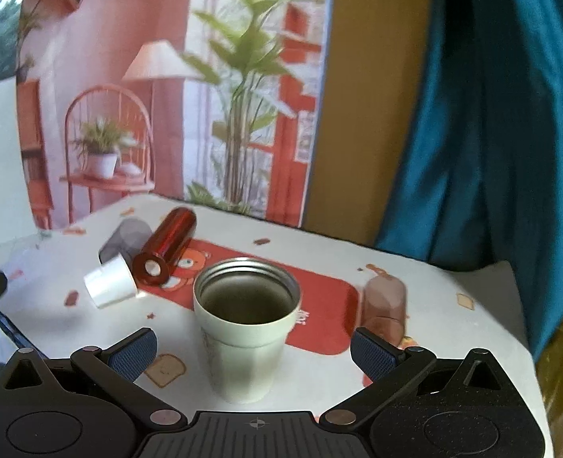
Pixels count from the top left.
[request] Is there a grey translucent cup in view?
[reply] yes
[request] At which pixel can you see a brown translucent cup, and how far away, in mm?
[reply] (384, 306), 359 millimetres
[request] Is the distance from the camera to the red metallic cup greater than the distance to the spot at (66, 340)?
[reply] yes
